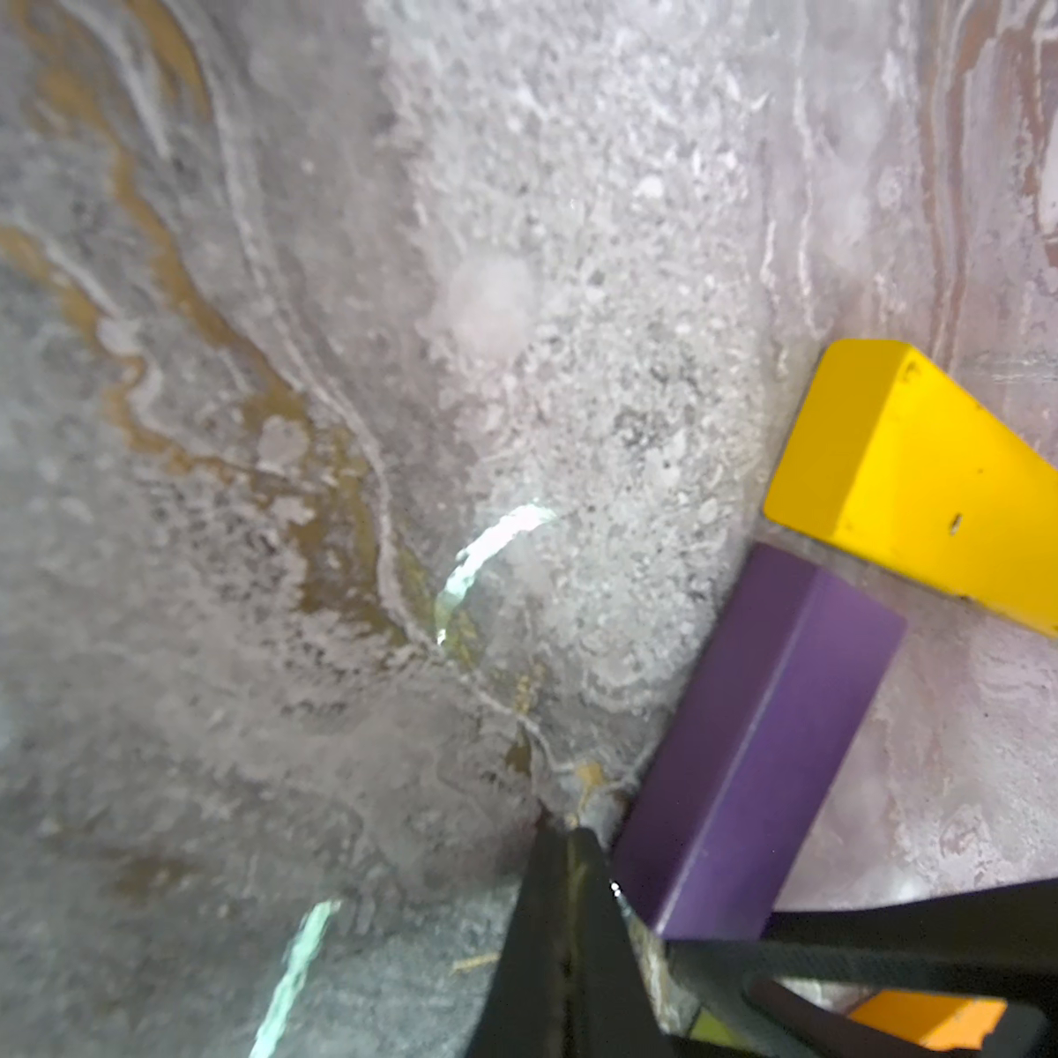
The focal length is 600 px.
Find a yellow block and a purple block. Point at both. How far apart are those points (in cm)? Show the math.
Yellow block: at (905, 479), depth: about 9.3 cm
Purple block: at (805, 641), depth: about 9.2 cm
Offset in the image plane: about 2.9 cm
Depth offset = 9.3 - 9.2 = 0.1 cm
Total distance = sqrt(offset in the image plane^2 + depth offset^2) = sqrt(2.9^2 + 0.1^2) = 2.9 cm
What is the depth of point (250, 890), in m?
0.08
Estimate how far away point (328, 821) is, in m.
0.08
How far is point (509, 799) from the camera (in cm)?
9.2
